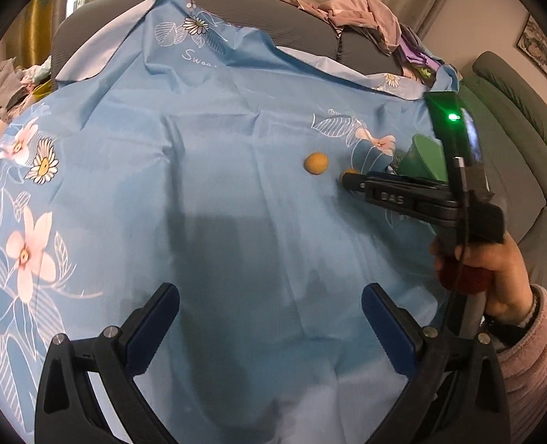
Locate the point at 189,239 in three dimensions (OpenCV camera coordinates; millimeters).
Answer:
(-67, 14, 167)

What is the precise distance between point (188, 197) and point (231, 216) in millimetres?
44

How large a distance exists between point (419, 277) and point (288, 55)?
522 mm

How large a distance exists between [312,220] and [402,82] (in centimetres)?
62.9

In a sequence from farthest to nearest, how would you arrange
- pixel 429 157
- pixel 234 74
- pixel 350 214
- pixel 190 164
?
pixel 234 74
pixel 429 157
pixel 350 214
pixel 190 164

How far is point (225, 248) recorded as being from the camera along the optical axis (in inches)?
6.85

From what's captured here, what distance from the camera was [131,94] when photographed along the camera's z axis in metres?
0.240

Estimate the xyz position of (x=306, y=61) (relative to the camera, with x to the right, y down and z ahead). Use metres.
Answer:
(0.082, -0.400, 0.437)

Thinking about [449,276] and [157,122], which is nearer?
[449,276]

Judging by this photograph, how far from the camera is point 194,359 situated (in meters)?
0.119

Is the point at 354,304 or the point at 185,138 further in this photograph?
the point at 185,138

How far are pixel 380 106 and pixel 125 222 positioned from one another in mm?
613

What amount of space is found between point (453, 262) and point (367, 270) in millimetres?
89

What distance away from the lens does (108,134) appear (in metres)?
0.172

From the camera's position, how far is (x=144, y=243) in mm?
142

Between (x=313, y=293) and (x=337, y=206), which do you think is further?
(x=337, y=206)

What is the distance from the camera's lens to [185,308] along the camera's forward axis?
137 mm

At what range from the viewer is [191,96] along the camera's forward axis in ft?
0.799

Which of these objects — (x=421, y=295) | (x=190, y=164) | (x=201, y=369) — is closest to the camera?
(x=201, y=369)

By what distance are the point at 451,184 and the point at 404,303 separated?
11.1 cm

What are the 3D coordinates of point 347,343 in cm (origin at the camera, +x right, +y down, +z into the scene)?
(5.9, 9.7, 14.9)

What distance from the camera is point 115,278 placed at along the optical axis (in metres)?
0.129

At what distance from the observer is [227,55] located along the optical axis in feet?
1.216
